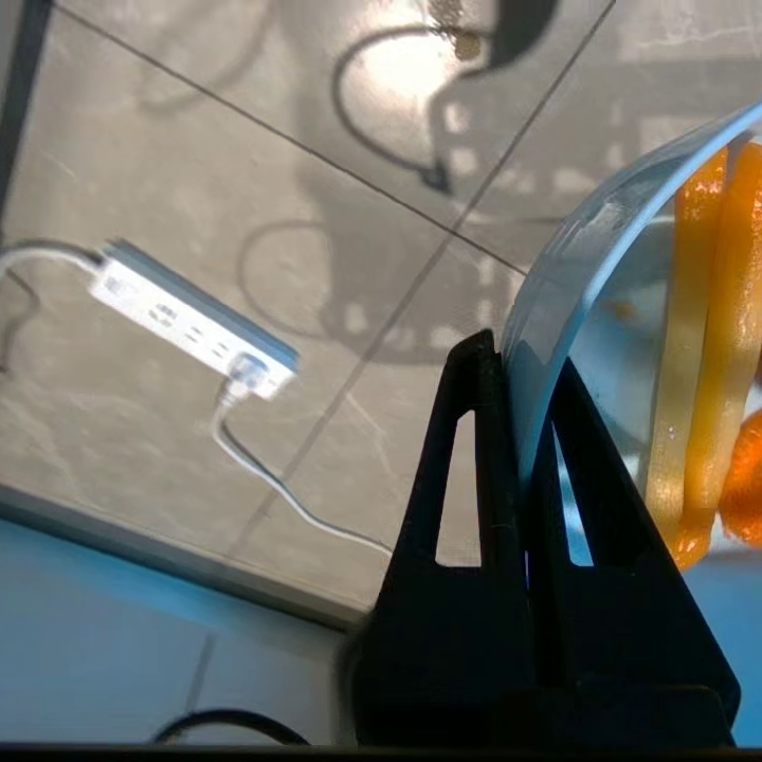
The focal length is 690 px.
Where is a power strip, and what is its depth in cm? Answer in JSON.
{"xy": [138, 287], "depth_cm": 66.5}
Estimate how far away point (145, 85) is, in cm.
57.5
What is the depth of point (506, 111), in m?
0.590
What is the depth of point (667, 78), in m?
0.572
